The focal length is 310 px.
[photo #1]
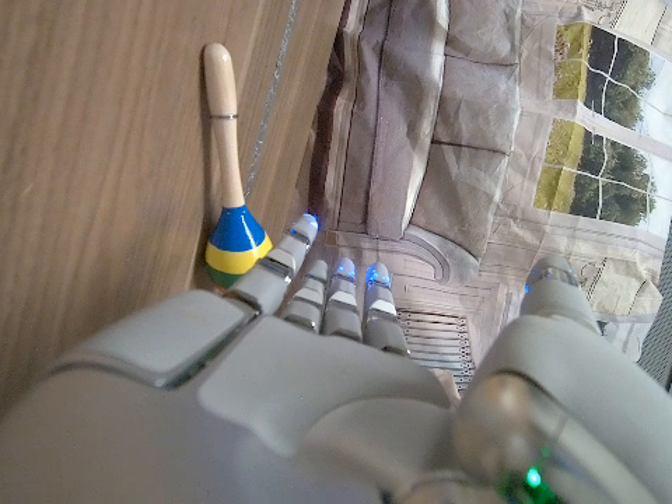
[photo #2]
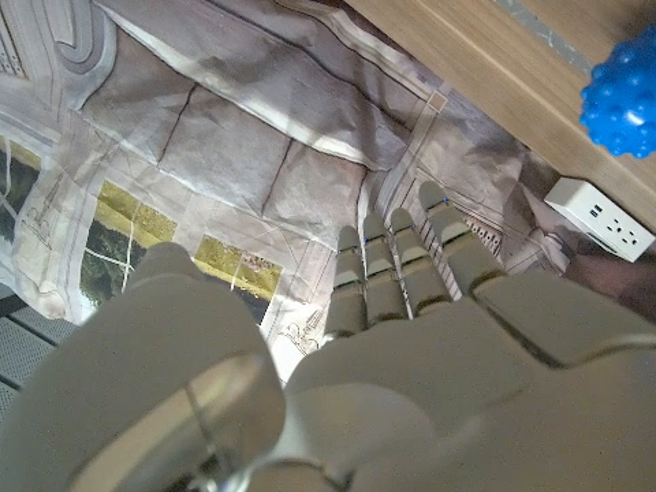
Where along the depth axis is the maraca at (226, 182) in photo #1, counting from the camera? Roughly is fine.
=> Around 10 inches.
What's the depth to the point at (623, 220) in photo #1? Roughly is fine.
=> Around 21 inches.
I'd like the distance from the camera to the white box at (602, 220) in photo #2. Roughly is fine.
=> Around 16 inches.
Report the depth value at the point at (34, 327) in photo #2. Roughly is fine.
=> Around 58 inches.
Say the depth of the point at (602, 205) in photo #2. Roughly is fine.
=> Around 16 inches.
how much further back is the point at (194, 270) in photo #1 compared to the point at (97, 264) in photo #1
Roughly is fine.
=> Around 4 inches.
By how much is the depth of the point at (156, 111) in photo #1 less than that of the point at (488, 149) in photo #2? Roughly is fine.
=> 13 inches.
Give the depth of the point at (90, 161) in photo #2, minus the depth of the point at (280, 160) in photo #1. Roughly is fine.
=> 6 inches.
